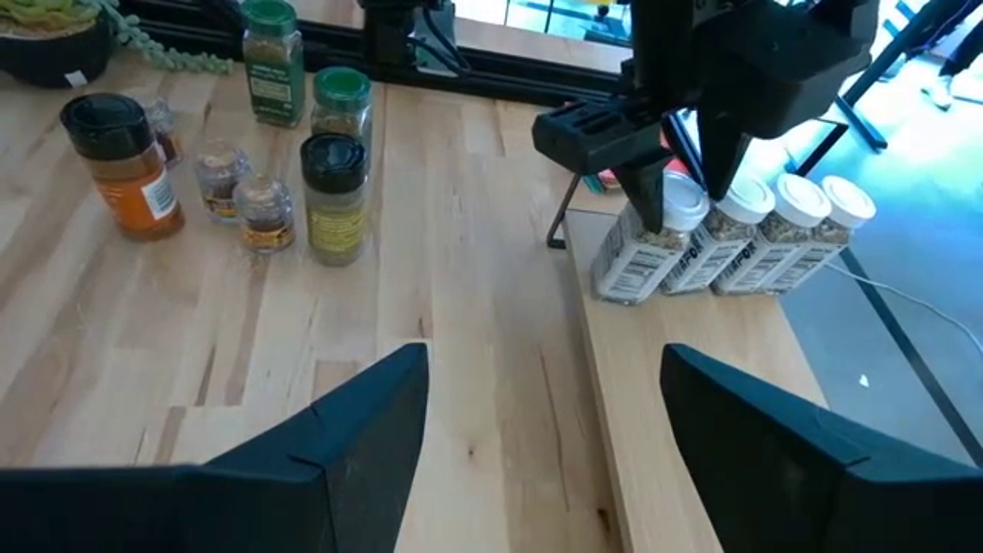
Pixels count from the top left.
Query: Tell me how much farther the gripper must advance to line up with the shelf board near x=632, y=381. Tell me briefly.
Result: 8.6 in in the pointing direction.
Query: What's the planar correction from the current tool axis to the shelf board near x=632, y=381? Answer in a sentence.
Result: Go 3.3 in to the right and 5.5 in down.
